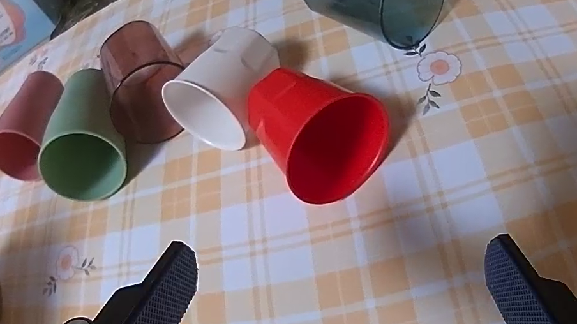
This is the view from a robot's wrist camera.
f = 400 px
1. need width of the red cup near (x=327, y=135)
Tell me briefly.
Somewhere near 8.0 cm.
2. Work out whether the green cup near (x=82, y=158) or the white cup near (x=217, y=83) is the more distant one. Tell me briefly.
My answer is the green cup.
